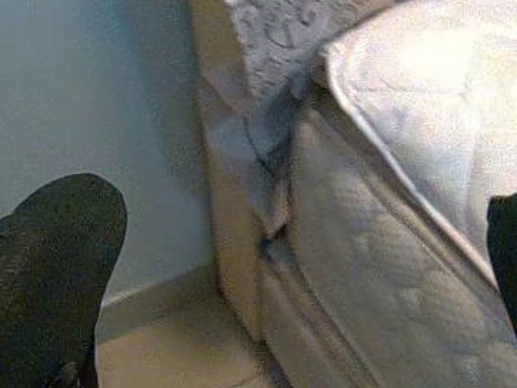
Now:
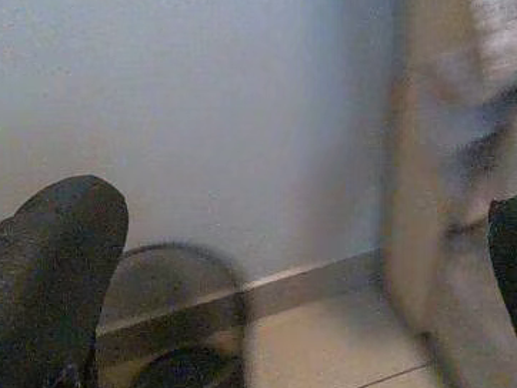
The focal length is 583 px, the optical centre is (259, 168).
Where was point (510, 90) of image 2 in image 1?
[283, 100]
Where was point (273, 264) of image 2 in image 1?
hidden
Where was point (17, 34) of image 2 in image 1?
out of view
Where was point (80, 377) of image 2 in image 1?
on the gripper
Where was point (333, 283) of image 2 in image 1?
[164, 303]
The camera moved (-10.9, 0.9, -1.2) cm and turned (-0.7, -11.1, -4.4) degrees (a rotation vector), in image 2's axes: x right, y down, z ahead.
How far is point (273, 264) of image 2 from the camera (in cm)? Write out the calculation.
Same point in image 1: hidden, so can't triangulate
Estimated depth ≈ 93.0 cm
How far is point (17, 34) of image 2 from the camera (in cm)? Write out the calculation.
Same point in image 1: out of view, so can't triangulate
Estimated depth ≈ 63.3 cm
